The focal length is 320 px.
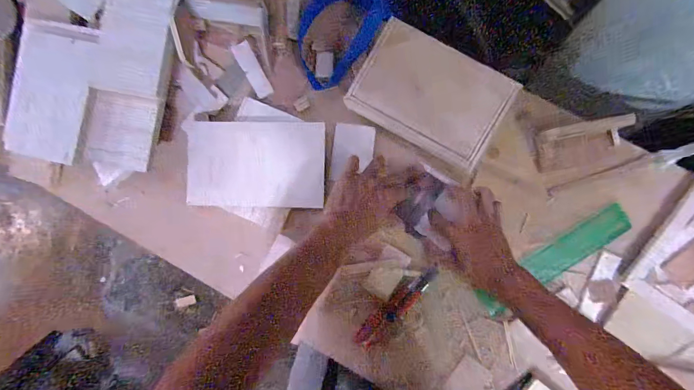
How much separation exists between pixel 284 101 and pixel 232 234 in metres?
0.242

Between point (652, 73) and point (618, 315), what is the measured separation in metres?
0.412

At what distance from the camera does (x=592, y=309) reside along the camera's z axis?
480 mm

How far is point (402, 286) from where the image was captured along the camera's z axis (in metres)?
0.512

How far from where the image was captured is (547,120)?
0.484 meters

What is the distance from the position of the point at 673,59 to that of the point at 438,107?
40.6 centimetres

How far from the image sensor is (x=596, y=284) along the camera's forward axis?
0.484 m

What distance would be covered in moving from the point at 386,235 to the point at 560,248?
26.6 centimetres

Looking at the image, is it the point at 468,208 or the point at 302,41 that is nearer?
the point at 468,208

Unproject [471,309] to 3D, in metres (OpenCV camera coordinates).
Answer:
(0.197, 0.182, 0.501)

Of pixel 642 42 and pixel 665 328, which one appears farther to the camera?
pixel 642 42

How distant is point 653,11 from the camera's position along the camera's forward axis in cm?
48.1

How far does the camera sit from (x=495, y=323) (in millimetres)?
496

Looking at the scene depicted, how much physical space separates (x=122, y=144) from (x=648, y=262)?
82.6 centimetres

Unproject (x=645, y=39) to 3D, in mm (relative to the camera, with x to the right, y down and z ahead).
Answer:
(483, -251, 513)

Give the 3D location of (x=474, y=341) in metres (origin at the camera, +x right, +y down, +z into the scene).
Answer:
(0.202, 0.233, 0.504)

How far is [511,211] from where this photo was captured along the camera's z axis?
498mm

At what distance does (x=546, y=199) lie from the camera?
19.37 inches

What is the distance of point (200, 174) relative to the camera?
0.509m

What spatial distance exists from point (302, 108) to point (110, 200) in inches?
13.90

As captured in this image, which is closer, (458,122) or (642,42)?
(458,122)
